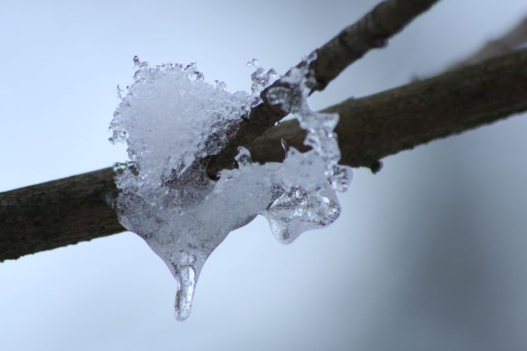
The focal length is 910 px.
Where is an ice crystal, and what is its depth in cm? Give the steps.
Position in the image: (241, 193)
Edge pixels: (116, 165), (350, 169)
Span in pixels = √((350 - 116)² + (169 - 165)²) = 234 px
True span ≈ 4.3 cm
Distance from the camera = focal length × true span / span in pixels = 910 × 4.3 / 234 = 16.7 cm
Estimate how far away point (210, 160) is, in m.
0.168
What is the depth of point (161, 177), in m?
0.166
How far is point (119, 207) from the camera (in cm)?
17.1
